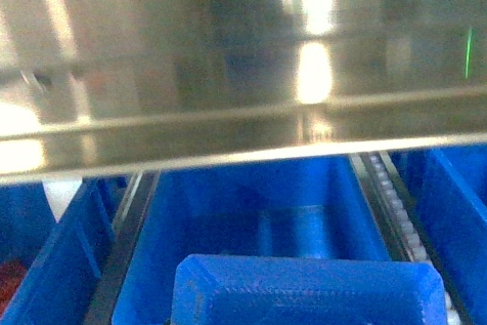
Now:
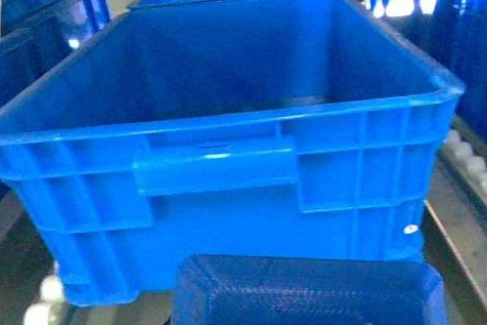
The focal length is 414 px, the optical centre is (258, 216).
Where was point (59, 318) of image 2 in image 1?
out of view
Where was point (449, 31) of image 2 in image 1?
[419, 167]
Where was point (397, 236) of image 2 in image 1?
out of view
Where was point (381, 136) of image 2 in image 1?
out of view
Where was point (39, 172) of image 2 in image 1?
out of view
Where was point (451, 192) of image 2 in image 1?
hidden
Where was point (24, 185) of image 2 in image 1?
out of view
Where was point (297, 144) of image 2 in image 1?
out of view
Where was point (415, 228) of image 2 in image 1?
out of view
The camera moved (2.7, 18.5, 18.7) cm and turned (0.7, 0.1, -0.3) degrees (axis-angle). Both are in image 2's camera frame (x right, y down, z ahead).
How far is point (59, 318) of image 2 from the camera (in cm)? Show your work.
Match in image 1: out of view, so can't triangulate
Depth ≈ 37.9 cm
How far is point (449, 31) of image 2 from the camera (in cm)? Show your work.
Match in image 1: (419, 167)
Lens distortion: small
Without the rotation = (419, 167) rotated by (-0.7, -0.1, 0.3) degrees = (418, 173)
Shift in y = 173 − 31 = 142 px
Pixels from centre = 173 − 216 = -43 px
Depth = (focal length × move down − pixels from centre × move ahead) ÷ shift = (414 × 18.5 − (-43) × 18.7) ÷ 142 = (7659 − (-804.1)) ÷ 142 = 8463.1 ÷ 142 = 59.6 cm
